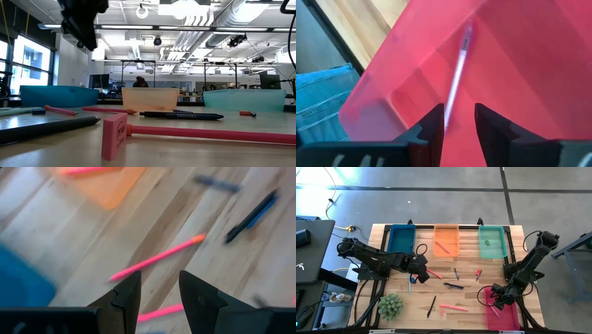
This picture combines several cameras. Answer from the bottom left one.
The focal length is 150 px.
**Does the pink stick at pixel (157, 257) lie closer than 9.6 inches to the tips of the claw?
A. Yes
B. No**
A

